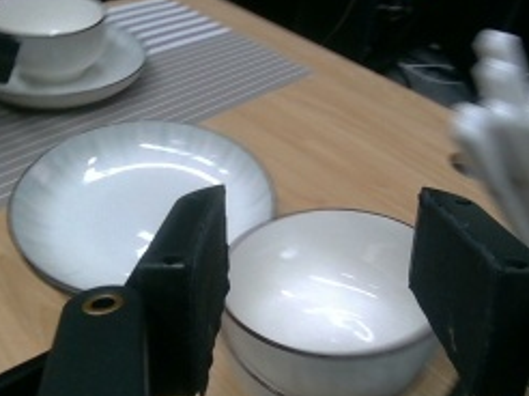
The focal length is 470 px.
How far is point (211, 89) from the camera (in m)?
0.526
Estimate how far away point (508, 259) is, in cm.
7.2
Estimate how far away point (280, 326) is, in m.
0.252
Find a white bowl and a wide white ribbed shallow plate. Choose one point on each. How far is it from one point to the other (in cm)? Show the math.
White bowl: at (327, 332), depth ≈ 24.7 cm
Wide white ribbed shallow plate: at (93, 199), depth ≈ 35.6 cm
Gap in the image plane ≈ 18.1 cm
Depth gap = 35.6 - 24.7 = 10.9 cm
Total distance = √(gap in the image plane² + depth gap²) = √(18.1² + 10.9²) = 21.1 cm
